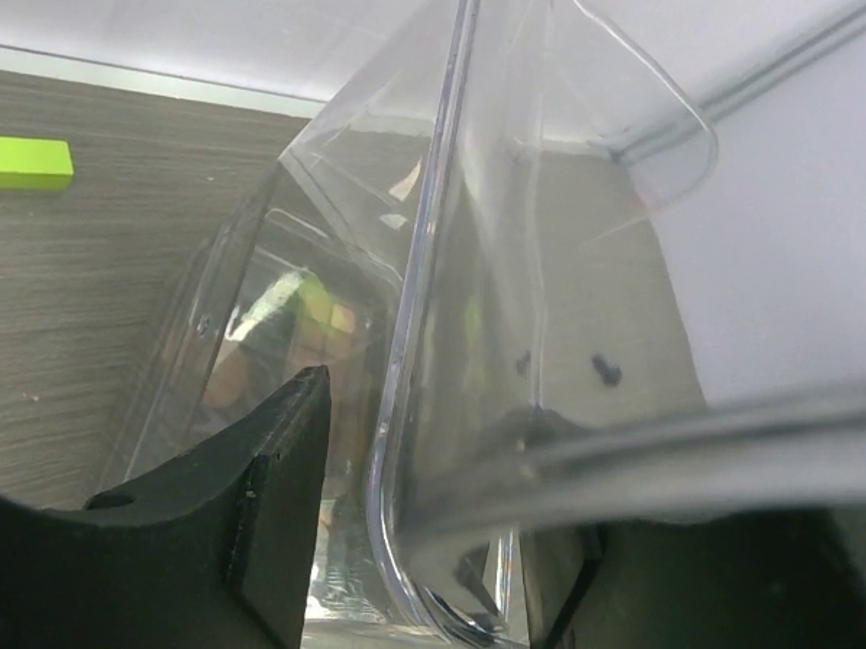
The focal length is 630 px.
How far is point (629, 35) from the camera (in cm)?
66.5
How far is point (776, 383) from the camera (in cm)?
86.6
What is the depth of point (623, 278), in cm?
87.4
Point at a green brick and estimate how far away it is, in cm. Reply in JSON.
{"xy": [16, 162], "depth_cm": 38.2}
